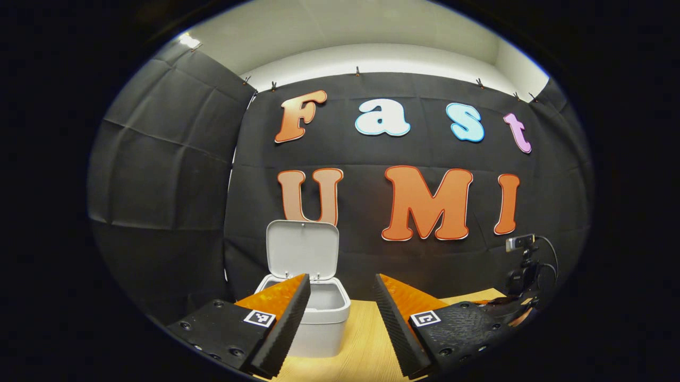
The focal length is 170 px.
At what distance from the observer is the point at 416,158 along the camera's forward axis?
65.6cm

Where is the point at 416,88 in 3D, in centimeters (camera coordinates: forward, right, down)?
(68.5, 41.9, -64.4)

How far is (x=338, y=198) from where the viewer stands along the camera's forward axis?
27.72 inches

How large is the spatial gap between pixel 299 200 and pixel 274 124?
21.80 inches

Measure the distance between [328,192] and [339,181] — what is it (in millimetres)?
70

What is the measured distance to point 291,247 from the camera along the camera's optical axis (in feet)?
1.499

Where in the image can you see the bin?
(324, 323)

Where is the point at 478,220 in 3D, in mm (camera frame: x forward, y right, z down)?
(507, 562, 126)

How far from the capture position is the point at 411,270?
24.36 inches

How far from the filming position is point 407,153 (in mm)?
669

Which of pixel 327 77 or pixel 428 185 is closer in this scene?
pixel 428 185

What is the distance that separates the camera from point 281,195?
2.615ft

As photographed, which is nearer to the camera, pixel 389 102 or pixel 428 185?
pixel 428 185

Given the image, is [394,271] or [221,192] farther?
[221,192]

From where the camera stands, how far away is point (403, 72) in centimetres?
72.3

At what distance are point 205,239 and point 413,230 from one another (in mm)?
956

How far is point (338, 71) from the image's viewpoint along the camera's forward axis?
91.2 centimetres

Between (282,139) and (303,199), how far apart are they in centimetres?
39.4
